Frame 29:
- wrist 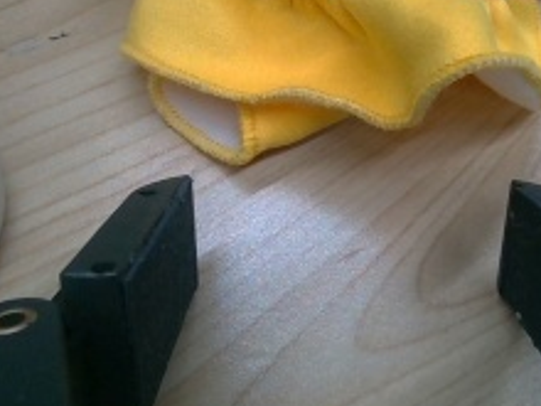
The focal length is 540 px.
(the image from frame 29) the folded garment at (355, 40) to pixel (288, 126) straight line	2.3 cm
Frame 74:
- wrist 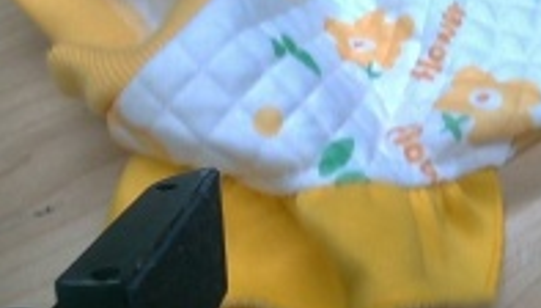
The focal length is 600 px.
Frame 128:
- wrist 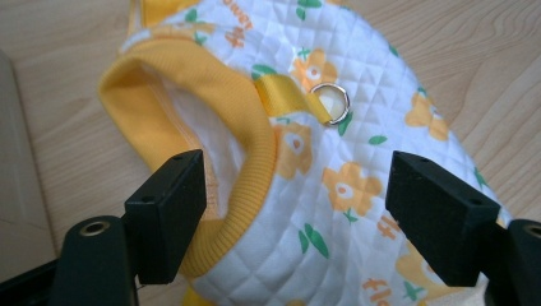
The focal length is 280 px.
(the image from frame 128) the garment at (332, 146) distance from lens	14.5 cm
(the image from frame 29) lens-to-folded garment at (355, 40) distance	11.0 cm
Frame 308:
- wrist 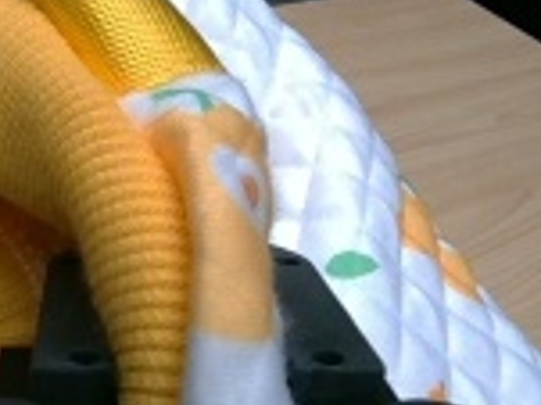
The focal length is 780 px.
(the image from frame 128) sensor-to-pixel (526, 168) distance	15.6 cm
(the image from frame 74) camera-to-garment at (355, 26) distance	18.9 cm
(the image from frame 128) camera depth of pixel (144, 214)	6.5 cm
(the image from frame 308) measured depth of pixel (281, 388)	7.7 cm
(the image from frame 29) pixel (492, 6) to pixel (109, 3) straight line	10.0 cm
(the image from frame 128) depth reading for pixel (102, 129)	15.7 cm
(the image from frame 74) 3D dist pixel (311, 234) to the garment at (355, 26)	8.5 cm
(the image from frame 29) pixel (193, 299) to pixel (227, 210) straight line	2.0 cm
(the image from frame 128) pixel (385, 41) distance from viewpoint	15.2 cm
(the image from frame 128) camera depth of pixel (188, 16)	14.8 cm
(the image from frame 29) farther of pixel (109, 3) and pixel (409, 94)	pixel (109, 3)
